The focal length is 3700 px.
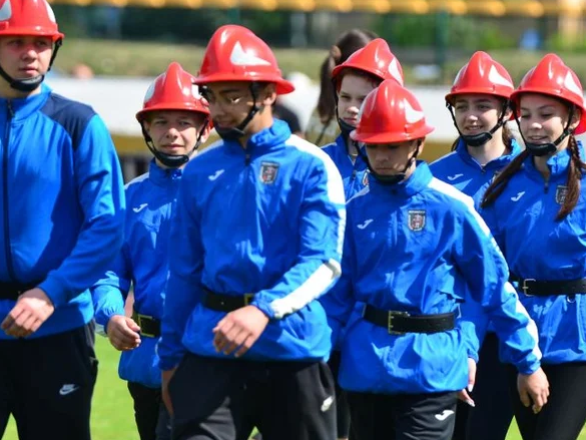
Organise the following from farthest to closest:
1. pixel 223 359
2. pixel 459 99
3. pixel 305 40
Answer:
1. pixel 305 40
2. pixel 459 99
3. pixel 223 359

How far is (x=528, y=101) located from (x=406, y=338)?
202 centimetres

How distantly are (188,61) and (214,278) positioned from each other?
44353 mm

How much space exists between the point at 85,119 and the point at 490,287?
1.75 metres

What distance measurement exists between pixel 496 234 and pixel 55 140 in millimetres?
2357

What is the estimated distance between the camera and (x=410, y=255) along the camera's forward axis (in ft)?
47.7

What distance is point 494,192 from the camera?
16.2 m

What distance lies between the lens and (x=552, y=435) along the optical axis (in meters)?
15.3

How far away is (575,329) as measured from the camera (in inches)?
613

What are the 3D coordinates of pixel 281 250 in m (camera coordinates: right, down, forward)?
(-0.04, 0.11, 13.75)

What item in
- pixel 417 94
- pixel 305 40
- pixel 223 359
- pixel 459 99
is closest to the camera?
pixel 223 359

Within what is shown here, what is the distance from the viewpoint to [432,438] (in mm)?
14468

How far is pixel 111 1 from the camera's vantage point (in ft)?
197

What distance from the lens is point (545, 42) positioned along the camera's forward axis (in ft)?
205

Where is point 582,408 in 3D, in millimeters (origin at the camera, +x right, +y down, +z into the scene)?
(1220, 793, 15598)

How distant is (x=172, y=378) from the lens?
1397 cm

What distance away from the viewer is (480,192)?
16707mm

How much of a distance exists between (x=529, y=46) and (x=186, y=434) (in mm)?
48661

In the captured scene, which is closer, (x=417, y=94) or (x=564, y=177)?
(x=564, y=177)

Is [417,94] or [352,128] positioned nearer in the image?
[352,128]

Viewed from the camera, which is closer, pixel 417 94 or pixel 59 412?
pixel 59 412

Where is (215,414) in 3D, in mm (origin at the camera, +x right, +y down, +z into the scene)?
(-282, 710, 13550)

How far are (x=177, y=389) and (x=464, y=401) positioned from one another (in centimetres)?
294
